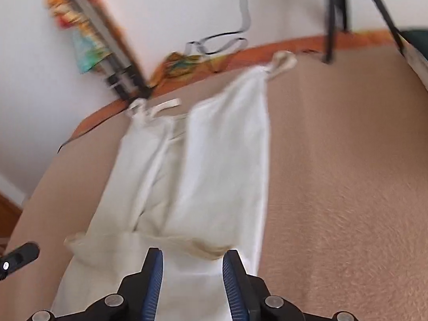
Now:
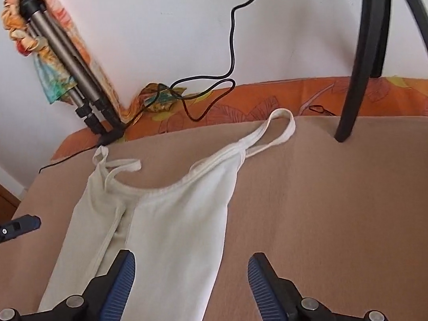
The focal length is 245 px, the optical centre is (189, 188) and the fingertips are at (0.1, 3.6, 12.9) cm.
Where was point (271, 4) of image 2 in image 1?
out of view
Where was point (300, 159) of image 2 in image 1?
[304, 74]
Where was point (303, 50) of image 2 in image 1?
[291, 19]
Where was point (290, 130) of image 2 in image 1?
[292, 61]
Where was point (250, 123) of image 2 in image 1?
[262, 64]
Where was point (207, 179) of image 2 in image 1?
[244, 85]
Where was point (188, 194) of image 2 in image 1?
[232, 96]
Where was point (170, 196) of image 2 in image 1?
[217, 101]
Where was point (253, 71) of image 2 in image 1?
[258, 36]
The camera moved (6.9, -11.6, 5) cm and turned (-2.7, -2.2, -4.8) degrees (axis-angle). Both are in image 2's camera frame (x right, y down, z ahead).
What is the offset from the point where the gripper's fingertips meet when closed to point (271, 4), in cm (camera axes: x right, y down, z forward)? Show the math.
Same point in image 1: out of view, so can't triangulate
Estimated depth ≈ 20.2 cm
Right of the camera ≈ 9.2 cm
Down from the camera ≈ -20.3 cm
Offset = (right, down, depth) - fingertips = (9.2, -20.3, 20.2) - (0.1, 3.6, 12.9) = (9.1, -23.9, 7.3) cm
Between the fingers? no
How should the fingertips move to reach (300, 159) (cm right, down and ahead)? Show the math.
Same point in image 1: (304, 74)
Lens distortion: too large to triangulate
Estimated depth ≈ 19.3 cm
Right of the camera ≈ 9.6 cm
Down from the camera ≈ -2.5 cm
Offset = (right, down, depth) - fingertips = (9.6, -2.5, 19.3) - (0.1, 3.6, 12.9) = (9.5, -6.1, 6.4) cm
Between the fingers? no
